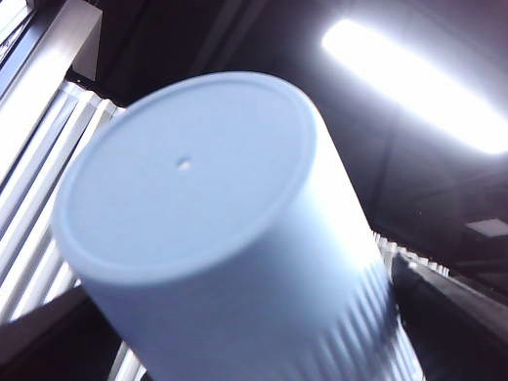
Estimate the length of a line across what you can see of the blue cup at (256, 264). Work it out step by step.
Physical span ≈ 6.0 cm
Edges: (113, 326), (364, 218)
Apparent span = √((364 − 113)² + (326 − 218)²) = 273 px
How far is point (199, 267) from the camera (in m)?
0.078
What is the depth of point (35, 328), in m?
0.088
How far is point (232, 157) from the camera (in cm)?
9.1
